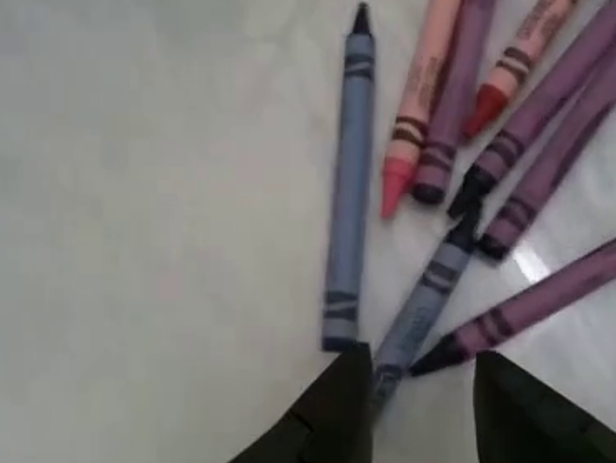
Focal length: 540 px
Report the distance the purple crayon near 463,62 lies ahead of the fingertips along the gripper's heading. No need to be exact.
Around 0.07 meters
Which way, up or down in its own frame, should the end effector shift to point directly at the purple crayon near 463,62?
Up
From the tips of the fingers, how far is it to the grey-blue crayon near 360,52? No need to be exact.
Around 0.10 meters
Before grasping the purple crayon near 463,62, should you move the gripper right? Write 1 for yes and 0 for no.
1
